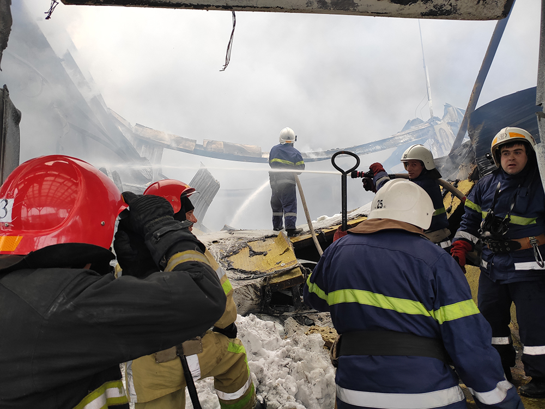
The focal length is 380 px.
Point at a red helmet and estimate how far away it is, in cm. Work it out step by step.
Position in the image: (170, 191)
Edge pixels: (147, 187), (192, 194)
Apparent size = √((192 - 147)² + (194 - 187)²) = 46 px
Real size ≈ 28.1 cm
Distance from the camera = focal length · real size / apparent size = 380 · 28.1 / 46 = 232.1 cm
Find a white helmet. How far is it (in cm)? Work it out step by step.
Position in the image: (403, 203)
Edge pixels: (374, 197), (434, 210)
Apparent size = √((434 - 374)² + (210 - 197)²) = 61 px
Real size ≈ 24.7 cm
Distance from the camera = focal length · real size / apparent size = 380 · 24.7 / 61 = 153.9 cm
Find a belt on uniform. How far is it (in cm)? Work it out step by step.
Position in the image: (391, 344)
Edge pixels: (339, 341), (446, 349)
Apparent size = √((446 - 339)² + (349 - 341)²) = 107 px
Real size ≈ 37.5 cm
Distance from the camera = focal length · real size / apparent size = 380 · 37.5 / 107 = 133.2 cm
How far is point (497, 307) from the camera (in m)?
2.257
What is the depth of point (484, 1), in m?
1.466
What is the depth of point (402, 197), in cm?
151.1
